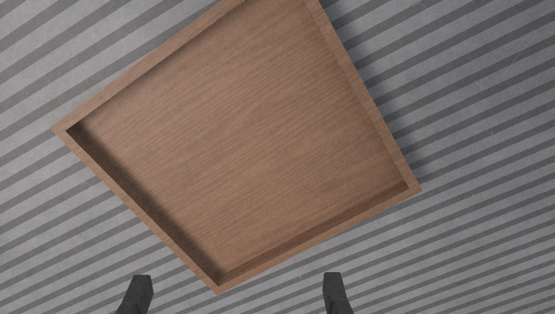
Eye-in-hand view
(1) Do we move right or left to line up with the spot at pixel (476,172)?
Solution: right
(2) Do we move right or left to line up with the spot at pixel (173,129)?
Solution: left
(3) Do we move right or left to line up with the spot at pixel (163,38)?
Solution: left
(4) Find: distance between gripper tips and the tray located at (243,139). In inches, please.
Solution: 4.5
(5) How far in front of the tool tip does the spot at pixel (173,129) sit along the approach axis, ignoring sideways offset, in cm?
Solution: 11.5
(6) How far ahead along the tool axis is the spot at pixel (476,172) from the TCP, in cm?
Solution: 11.3
